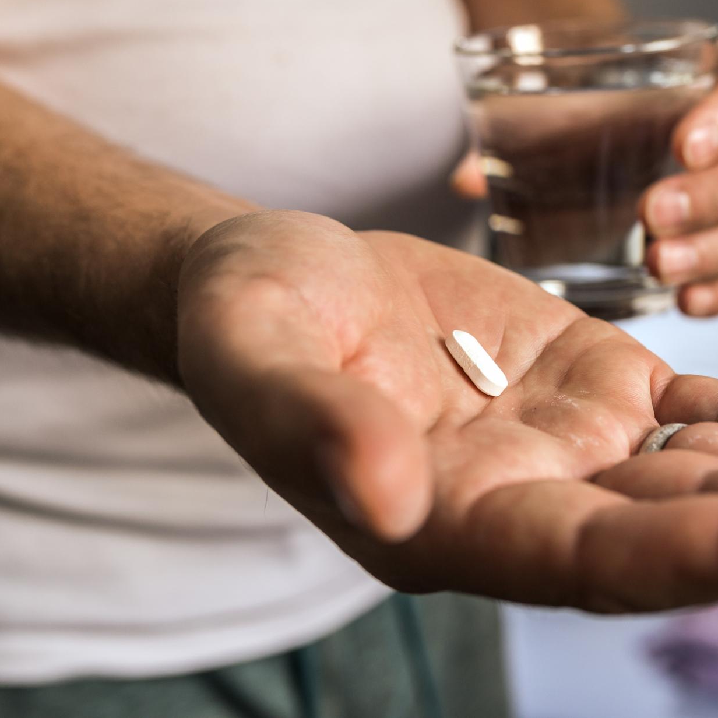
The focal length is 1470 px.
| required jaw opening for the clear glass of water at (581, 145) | 8.4cm |
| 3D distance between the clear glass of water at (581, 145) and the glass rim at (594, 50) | 3.6cm |
